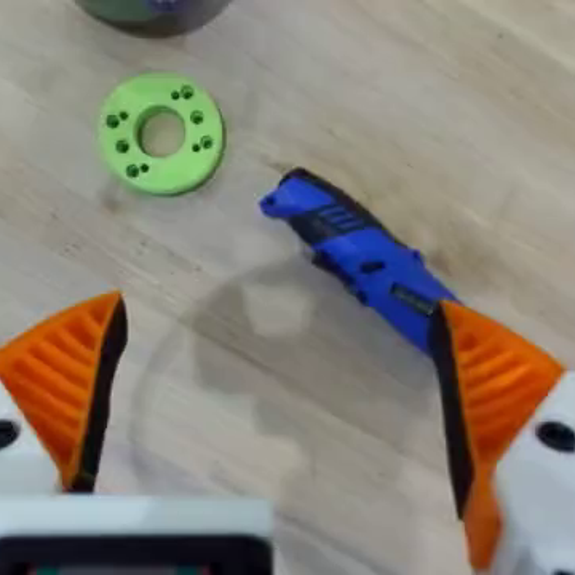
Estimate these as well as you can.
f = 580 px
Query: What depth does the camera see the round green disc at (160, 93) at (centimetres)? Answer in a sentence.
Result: In this image, the depth of the round green disc at (160, 93) is roughly 41.8 cm.
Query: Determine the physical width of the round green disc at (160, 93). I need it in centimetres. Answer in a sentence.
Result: To fit around the round green disc at (160, 93), the fingers should spread 9.0 cm.
